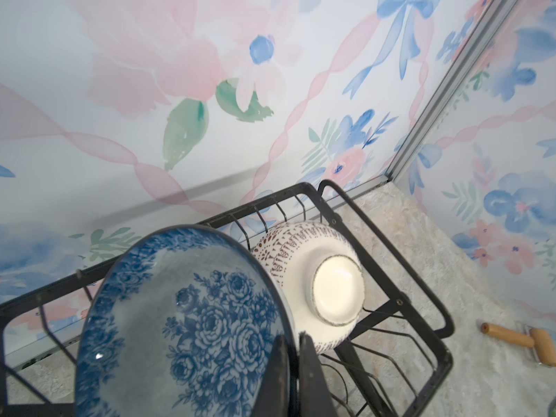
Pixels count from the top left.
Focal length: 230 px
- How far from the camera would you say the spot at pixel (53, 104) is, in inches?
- 8.0 in.
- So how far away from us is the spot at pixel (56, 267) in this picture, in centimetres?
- 30.7 cm.
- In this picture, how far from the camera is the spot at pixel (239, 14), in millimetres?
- 228 mm.
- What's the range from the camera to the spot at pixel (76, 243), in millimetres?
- 300 mm.
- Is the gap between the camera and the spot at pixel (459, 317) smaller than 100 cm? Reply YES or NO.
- YES.
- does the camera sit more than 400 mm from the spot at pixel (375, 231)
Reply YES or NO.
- NO.
